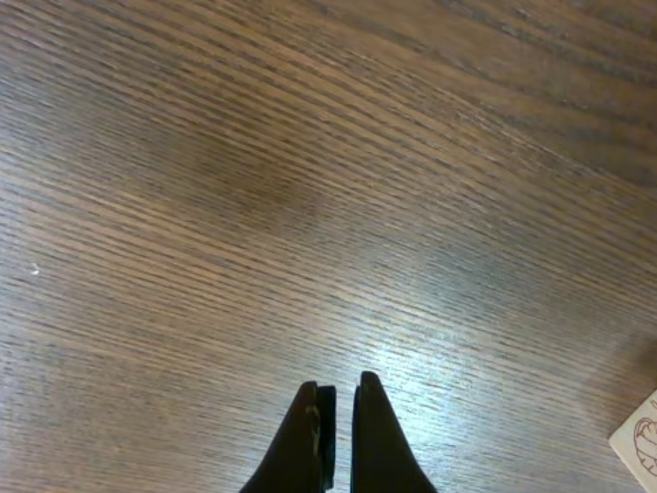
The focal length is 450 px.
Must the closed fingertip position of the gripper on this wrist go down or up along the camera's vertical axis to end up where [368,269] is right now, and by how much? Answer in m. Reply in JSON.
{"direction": "up", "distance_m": 0.028}

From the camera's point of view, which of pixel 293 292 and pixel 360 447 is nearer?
pixel 360 447

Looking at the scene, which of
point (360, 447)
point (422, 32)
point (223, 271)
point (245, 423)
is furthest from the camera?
point (245, 423)

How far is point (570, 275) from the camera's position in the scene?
12.8 centimetres

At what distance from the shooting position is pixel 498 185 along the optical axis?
114 millimetres

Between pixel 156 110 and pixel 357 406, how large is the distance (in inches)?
2.98

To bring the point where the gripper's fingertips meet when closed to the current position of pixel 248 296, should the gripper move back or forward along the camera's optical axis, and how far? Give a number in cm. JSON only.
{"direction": "forward", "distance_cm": 2.7}

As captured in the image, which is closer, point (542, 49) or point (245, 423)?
point (542, 49)

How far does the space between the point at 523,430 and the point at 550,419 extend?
0.010m

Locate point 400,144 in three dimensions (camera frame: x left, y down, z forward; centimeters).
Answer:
(-1.7, -2.4, 10.7)

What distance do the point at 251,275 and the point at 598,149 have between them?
0.095 metres

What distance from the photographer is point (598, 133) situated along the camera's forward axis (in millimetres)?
110

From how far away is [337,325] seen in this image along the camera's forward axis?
0.422 ft

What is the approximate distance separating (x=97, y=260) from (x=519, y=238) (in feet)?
0.367

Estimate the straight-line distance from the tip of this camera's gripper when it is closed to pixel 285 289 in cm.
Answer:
3.6

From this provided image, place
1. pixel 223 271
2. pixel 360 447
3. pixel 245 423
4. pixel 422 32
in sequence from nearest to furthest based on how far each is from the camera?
pixel 360 447 < pixel 422 32 < pixel 223 271 < pixel 245 423

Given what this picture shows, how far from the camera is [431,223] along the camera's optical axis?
0.384ft

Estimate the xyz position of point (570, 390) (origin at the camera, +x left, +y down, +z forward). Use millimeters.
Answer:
(-82, 49, 149)

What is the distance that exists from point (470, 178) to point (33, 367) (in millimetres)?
132

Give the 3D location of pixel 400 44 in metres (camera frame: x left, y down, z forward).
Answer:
(-0.016, -0.044, 0.097)

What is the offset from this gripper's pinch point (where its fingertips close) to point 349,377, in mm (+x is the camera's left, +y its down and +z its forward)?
(-8, 7, 43)

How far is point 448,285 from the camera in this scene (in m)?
0.126

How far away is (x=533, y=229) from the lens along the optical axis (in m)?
0.120

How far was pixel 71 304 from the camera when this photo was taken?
118 mm

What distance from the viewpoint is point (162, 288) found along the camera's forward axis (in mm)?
119

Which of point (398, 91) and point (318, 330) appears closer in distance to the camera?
point (398, 91)

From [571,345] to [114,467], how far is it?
6.10 inches
